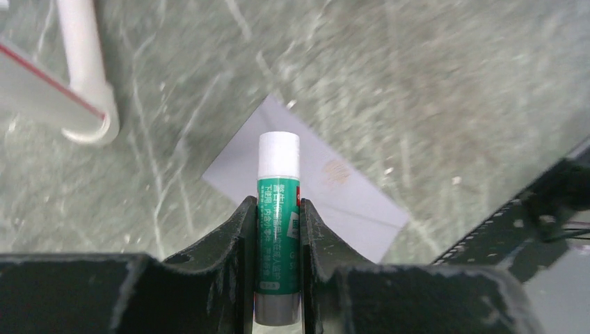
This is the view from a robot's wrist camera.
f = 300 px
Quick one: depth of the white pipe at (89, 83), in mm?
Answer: Depth: 238 mm.
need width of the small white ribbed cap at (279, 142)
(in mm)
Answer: Just about 17 mm.
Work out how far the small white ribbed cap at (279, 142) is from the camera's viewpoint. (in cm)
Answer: That's 13.0 cm.
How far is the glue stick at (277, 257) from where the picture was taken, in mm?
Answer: Looks like 119 mm.
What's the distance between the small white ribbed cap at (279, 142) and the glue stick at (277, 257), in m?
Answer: It comes to 0.047 m.
